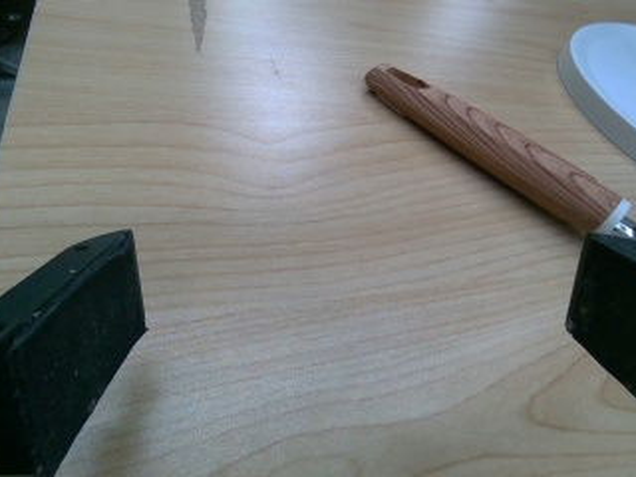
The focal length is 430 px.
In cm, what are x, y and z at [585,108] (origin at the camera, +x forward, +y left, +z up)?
(24.5, -15.1, 7.4)

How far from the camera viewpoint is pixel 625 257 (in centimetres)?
6.9

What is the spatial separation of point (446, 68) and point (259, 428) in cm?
21.6

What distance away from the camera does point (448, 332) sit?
135 millimetres

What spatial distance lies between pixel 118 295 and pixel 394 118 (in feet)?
0.512

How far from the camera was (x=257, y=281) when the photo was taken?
0.132m

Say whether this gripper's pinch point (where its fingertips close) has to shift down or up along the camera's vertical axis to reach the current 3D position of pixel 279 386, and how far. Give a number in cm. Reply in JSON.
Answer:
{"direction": "down", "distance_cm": 3.7}

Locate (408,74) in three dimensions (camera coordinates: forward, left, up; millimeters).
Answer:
(201, -42, 76)

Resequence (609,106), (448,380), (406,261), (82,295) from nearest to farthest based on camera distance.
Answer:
(82,295)
(448,380)
(406,261)
(609,106)

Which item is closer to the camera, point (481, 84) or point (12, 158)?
point (12, 158)

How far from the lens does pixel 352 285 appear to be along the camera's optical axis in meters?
0.138

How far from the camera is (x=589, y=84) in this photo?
24.6 centimetres

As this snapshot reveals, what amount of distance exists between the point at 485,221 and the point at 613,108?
0.128m

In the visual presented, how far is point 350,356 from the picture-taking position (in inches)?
4.85

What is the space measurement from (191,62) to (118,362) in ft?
0.506

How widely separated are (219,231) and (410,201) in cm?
7.4

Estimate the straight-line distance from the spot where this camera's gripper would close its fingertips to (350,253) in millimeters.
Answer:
35

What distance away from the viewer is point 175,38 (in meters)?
0.204

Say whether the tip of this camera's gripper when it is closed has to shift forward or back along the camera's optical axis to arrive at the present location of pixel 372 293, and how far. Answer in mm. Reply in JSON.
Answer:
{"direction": "forward", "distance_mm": 27}

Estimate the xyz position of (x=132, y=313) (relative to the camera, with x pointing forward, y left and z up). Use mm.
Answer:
(85, 37, -15)

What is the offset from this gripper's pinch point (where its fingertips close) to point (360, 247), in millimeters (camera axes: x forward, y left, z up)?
(37, -7, -1)

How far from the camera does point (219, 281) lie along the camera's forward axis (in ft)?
0.423

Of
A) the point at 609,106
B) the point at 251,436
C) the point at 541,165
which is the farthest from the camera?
the point at 609,106

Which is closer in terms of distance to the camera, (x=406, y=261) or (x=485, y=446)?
(x=485, y=446)

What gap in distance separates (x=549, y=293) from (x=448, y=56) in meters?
0.160

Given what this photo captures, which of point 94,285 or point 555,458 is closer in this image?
point 94,285

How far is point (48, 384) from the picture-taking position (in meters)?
0.062
